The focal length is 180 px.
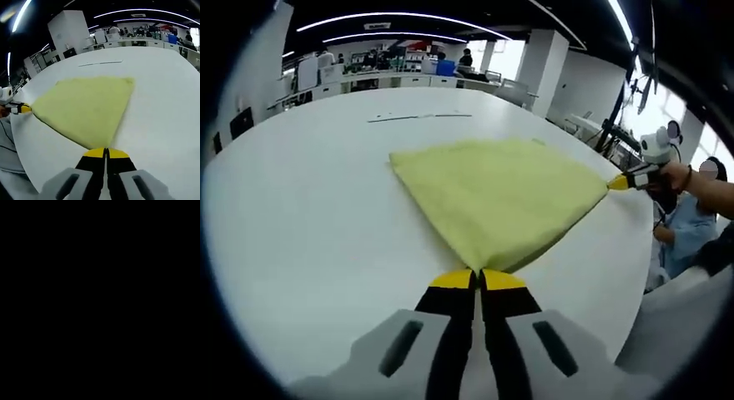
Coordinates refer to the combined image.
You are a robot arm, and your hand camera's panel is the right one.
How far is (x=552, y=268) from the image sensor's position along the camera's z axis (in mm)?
149

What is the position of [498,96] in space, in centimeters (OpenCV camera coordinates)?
(38.6, -166.2, 258.0)

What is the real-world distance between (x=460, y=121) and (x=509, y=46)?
6.391 meters

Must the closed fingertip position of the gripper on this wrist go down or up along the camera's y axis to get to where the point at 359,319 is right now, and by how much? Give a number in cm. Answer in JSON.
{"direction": "down", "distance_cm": 3.7}

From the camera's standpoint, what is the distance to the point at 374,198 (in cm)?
17.1

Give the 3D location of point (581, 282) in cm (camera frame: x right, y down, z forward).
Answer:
(10.7, 8.8, 13.9)

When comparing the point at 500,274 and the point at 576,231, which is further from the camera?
the point at 576,231

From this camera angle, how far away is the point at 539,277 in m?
0.140

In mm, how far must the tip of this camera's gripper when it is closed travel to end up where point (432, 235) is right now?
49

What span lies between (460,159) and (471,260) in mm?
164

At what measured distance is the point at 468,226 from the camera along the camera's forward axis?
0.157m

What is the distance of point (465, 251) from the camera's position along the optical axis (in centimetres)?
13.7

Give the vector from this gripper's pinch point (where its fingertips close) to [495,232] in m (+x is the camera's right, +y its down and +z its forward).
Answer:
(0.021, -0.017, 0.033)

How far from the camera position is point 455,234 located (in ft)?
0.488

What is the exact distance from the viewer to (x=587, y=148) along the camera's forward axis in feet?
1.836

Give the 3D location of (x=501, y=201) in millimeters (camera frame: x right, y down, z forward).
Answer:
(30, 6, 195)

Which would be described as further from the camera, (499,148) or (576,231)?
(499,148)

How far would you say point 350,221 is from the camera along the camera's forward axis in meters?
0.141

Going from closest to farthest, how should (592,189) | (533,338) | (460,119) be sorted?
(533,338)
(592,189)
(460,119)

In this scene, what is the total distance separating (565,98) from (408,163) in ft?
17.813

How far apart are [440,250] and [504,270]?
0.188 ft

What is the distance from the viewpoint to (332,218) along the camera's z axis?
5.36 inches

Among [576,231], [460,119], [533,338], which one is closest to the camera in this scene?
[533,338]

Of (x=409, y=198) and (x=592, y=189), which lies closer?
(x=409, y=198)

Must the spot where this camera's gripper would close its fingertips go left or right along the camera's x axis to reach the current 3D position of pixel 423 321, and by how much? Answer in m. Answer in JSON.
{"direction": "left", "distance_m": 0.019}

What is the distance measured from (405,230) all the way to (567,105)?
5.435 metres

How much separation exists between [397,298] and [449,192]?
0.389 ft
